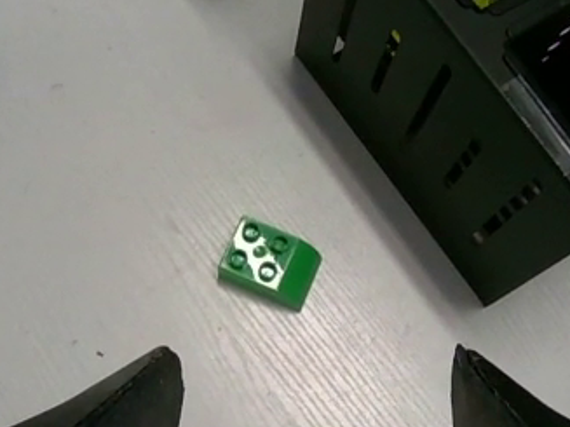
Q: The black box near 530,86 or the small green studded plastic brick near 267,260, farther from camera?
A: the small green studded plastic brick
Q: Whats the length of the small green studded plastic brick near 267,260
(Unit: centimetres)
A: around 4.7 centimetres
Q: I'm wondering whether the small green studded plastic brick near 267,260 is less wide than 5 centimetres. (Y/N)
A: Y
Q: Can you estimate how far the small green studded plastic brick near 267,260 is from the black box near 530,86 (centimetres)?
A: around 15.5 centimetres
